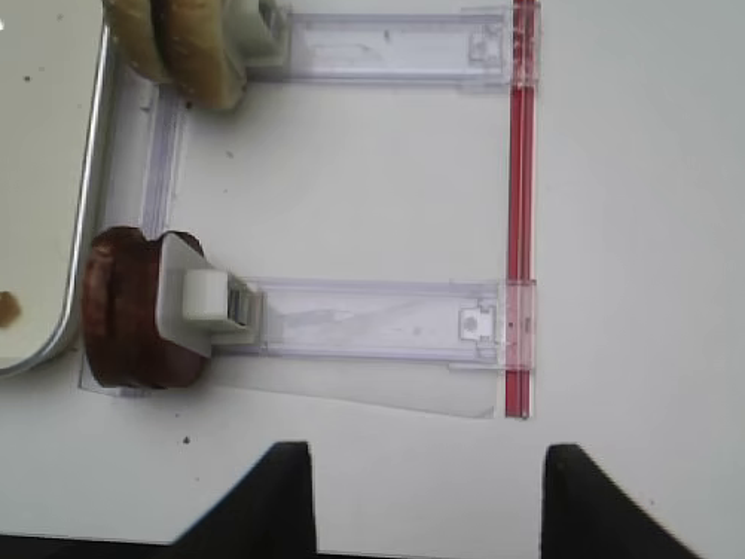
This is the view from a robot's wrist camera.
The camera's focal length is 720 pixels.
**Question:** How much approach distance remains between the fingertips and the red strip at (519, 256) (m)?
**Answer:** Close to 0.201 metres.

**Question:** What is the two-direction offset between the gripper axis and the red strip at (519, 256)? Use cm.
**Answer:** You'd move 4.1 centimetres to the right and 2.4 centimetres down.

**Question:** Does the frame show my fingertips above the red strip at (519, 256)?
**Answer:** No.

